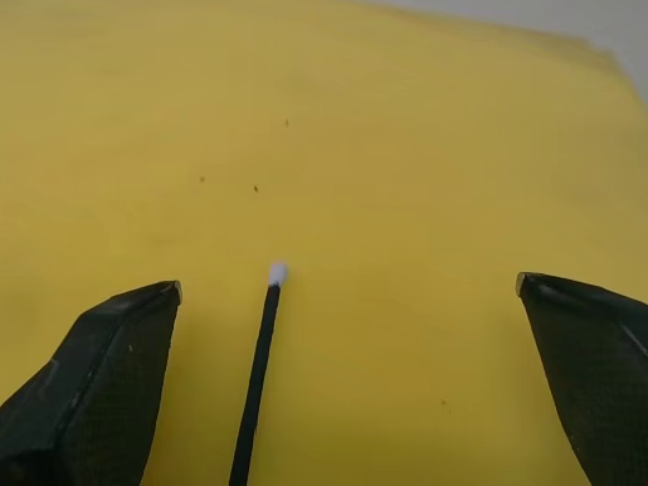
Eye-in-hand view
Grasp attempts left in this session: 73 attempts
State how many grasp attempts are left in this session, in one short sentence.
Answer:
There are 73 grasp attempts left in this session.
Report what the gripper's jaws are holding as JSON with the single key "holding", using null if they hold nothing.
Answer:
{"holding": null}
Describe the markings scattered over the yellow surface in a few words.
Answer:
A few tiny dark specks
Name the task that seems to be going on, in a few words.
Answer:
Possibly picking up a thin black stick
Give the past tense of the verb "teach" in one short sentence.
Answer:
The past tense of "teach" is "taught".
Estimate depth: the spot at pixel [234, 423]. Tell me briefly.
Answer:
Close to 10.5 cm.
